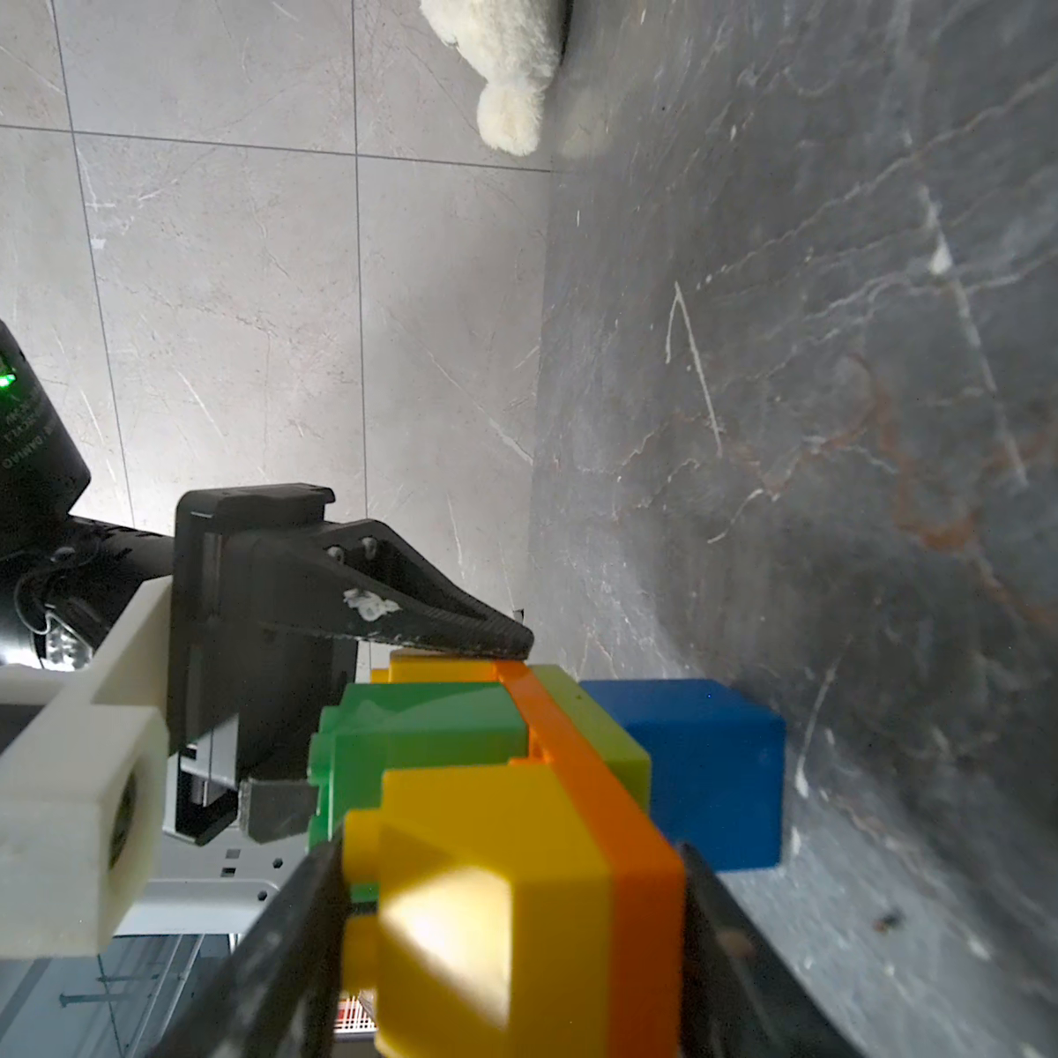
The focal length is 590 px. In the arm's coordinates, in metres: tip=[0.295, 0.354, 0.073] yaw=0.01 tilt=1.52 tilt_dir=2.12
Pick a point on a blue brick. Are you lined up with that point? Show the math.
Blue brick: pixel (711, 736)
Where the gripper would land, going straight down: (888, 877)
Error right in the image ≈ -0.023 m
Error up in the image ≈ 0.027 m
Image right, in the arm's axes = (cos(yaw), sin(yaw)) = (cos(0.01), sin(0.01)) = (1.000, 0.010)
Image up, in the arm's axes = (-sin(yaw), cos(yaw)) = (-0.010, 1.000)
Move = error right × image right + error up × image up = -0.023 × (1.000, 0.010) + 0.027 × (-0.010, 1.000) = (-0.023, 0.027) m
Target = tip + move = (0.295, 0.354) + (-0.023, 0.027) = (0.272, 0.381) m
Distance to move = √((-0.023)² + 0.027²) = 0.035 m
Lined up (within 0.02 m)? 0.035 ≥ 0.02, so no
